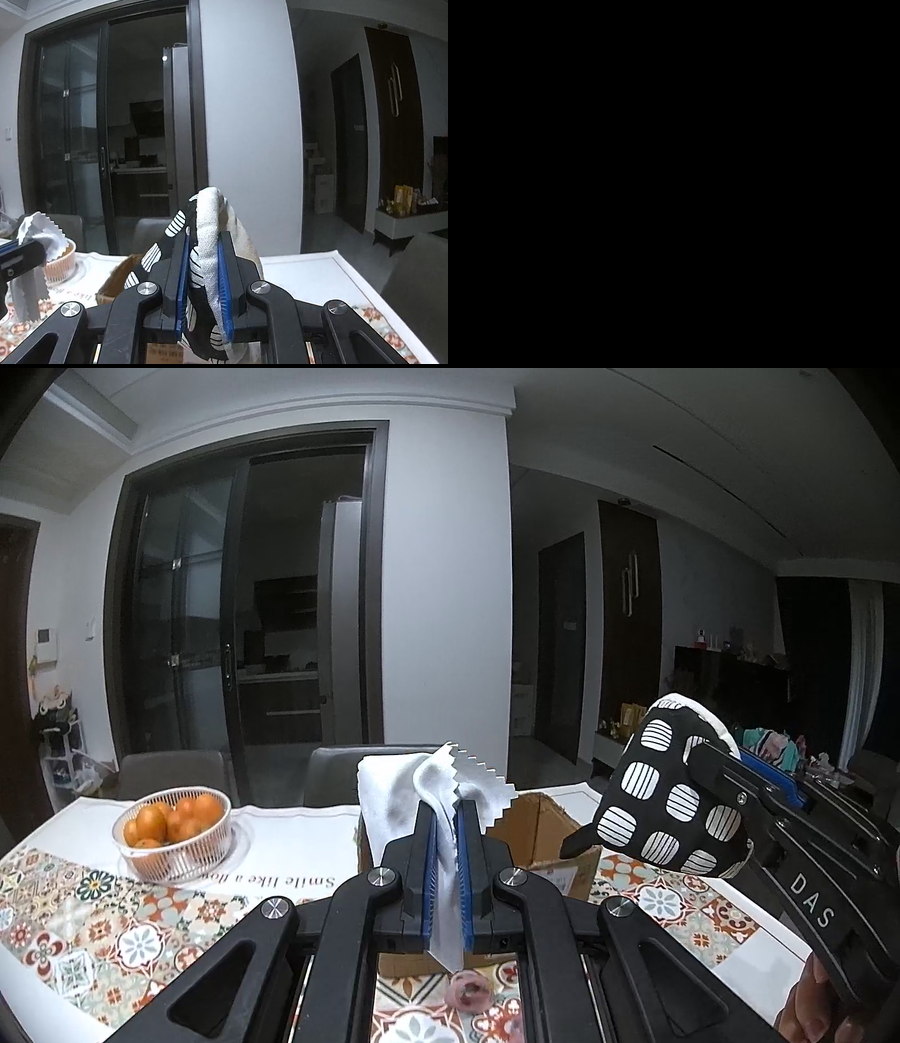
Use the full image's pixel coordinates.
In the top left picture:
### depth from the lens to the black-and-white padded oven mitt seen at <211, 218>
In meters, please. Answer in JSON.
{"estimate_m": 0.114}

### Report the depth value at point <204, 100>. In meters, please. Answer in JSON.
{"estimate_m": 1.494}

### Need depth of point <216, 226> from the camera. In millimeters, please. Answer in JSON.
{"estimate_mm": 113}

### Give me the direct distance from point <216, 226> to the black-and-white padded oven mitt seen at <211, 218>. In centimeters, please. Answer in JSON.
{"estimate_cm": 0.4}

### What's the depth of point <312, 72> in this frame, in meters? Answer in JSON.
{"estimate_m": 3.416}

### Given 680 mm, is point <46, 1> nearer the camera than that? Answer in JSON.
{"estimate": false}

